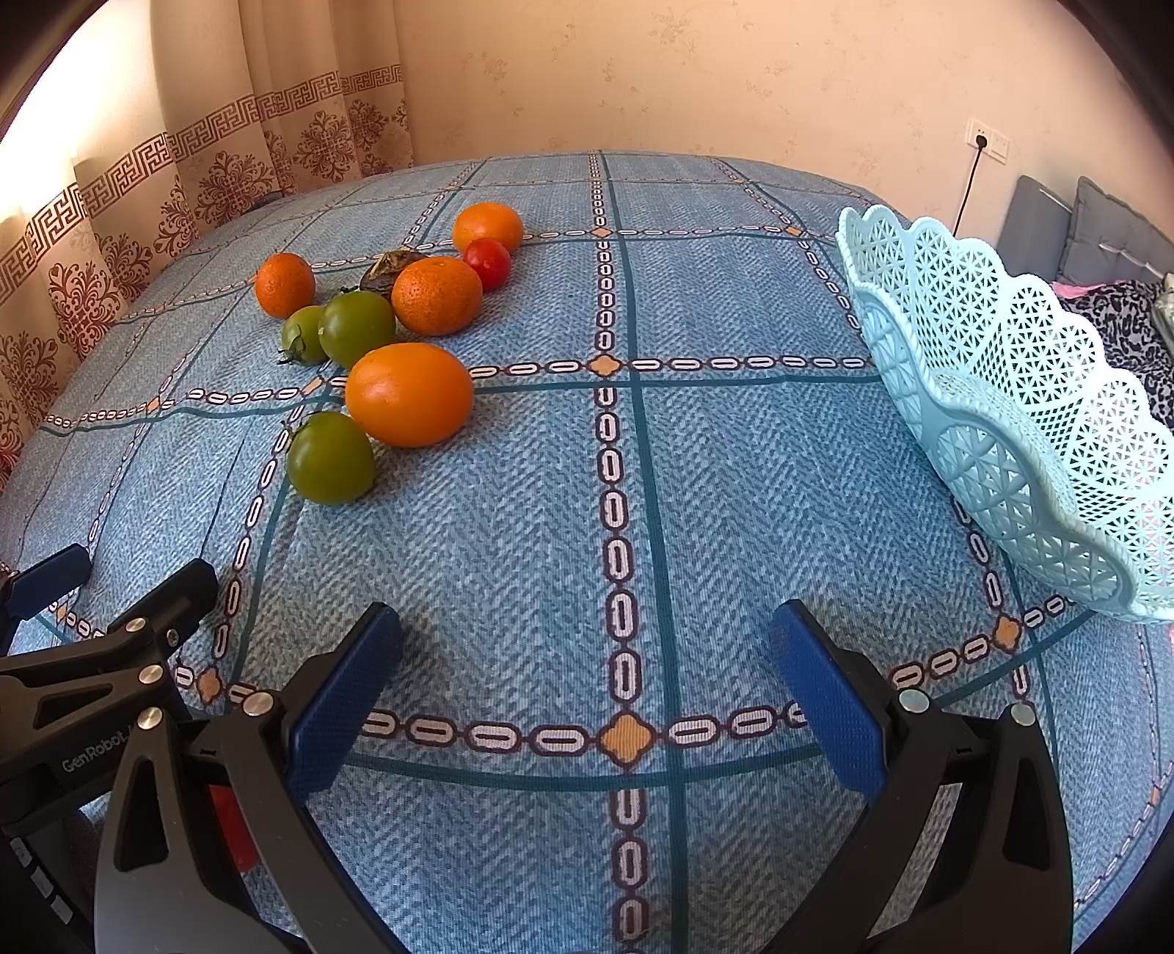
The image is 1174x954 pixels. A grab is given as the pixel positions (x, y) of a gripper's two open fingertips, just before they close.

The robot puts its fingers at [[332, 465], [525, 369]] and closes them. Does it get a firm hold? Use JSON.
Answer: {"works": false, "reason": "finger_hits_object"}

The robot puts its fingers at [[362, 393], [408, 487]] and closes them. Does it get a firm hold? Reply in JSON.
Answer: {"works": true}

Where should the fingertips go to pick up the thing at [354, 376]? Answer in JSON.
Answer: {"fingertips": [[277, 511], [500, 381]]}

